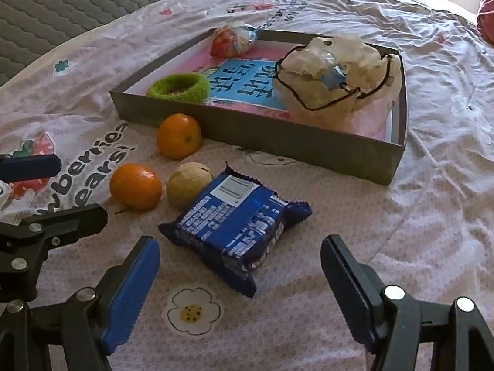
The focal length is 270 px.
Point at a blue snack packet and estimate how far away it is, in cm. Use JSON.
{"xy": [237, 230], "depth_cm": 13.9}
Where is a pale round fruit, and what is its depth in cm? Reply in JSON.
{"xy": [188, 183], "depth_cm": 16.7}
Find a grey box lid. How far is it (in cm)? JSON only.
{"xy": [266, 134], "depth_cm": 21.0}
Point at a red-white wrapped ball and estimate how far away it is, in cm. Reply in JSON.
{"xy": [233, 40], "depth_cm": 34.2}
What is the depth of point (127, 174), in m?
0.17
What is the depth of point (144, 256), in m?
0.10
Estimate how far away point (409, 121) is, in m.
0.24
